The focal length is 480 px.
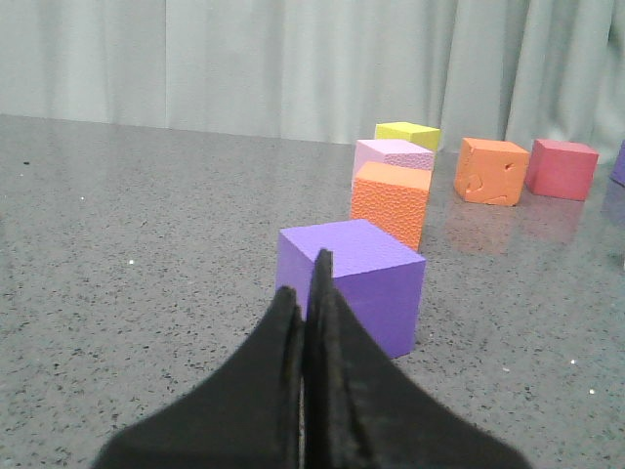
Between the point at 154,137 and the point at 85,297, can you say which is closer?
the point at 85,297

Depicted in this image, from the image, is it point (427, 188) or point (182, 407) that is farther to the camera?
point (427, 188)

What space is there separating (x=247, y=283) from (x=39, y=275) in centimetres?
13.6

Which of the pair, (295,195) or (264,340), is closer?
(264,340)

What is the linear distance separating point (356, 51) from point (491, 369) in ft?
1.84

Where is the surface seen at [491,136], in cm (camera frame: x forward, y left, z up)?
(76.5, -28.3, 12.4)

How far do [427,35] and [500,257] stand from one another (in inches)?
16.80

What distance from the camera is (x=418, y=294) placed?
0.854 ft

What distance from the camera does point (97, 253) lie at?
1.170 feet

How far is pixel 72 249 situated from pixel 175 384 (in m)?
0.17

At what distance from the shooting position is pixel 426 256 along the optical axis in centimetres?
39.9

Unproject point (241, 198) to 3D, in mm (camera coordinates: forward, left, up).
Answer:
(493, 73, 16)

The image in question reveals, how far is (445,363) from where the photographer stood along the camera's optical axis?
0.880 ft

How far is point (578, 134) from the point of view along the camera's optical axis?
0.78m

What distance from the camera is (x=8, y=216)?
1.332ft

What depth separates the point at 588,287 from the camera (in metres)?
0.37

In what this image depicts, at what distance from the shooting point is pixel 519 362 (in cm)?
27.6

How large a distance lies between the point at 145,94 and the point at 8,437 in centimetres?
63.2

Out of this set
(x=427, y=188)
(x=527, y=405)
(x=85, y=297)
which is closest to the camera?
(x=527, y=405)

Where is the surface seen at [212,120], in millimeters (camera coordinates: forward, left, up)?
(764, 159, 149)

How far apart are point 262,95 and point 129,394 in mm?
589

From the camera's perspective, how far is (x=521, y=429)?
228mm

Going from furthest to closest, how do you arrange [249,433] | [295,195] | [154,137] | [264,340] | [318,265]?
[154,137] → [295,195] → [318,265] → [264,340] → [249,433]
